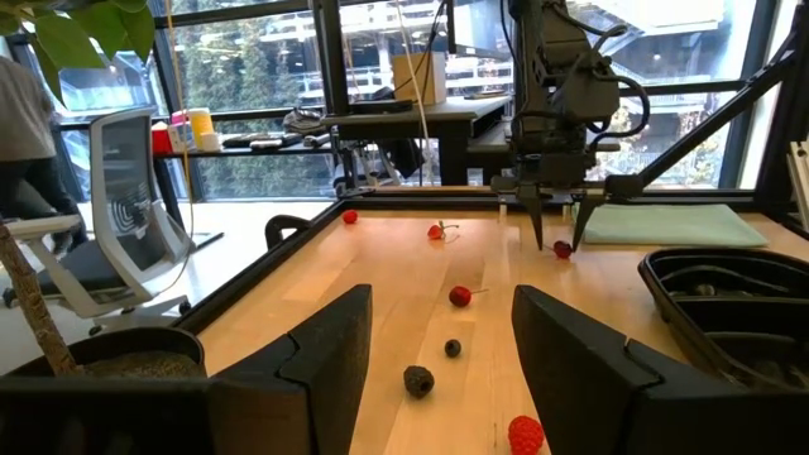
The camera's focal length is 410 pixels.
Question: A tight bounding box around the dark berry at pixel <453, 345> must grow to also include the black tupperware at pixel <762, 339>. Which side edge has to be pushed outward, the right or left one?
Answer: right

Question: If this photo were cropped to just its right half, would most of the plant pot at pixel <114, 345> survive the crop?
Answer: no

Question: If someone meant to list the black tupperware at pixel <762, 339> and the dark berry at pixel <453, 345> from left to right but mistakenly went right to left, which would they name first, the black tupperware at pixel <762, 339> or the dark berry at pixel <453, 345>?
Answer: the black tupperware

